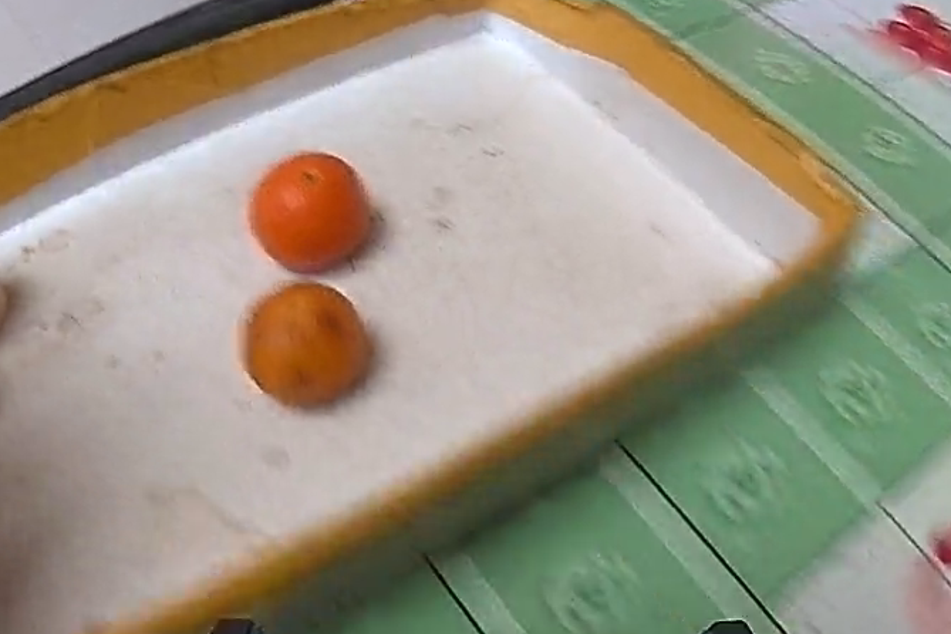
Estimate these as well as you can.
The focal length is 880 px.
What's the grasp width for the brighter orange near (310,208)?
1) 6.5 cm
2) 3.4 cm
2) 3.4 cm
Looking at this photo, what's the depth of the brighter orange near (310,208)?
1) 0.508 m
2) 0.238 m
2) 0.238 m
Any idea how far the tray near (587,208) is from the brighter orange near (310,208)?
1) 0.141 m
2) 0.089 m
2) 0.089 m
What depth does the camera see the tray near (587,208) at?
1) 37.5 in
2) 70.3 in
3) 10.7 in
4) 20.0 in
3) 10.7 in
